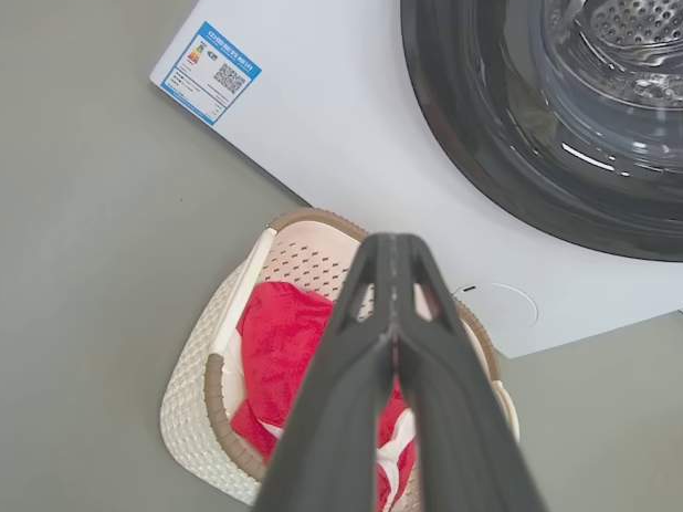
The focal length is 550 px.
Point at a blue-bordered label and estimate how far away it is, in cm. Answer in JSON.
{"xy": [213, 71], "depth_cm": 57.8}
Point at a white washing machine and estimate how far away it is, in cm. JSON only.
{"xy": [655, 40], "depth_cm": 48.6}
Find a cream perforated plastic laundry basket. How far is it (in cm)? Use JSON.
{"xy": [302, 253], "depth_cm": 56.4}
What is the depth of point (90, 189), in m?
0.53
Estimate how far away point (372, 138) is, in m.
0.58
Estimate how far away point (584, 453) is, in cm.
89.5
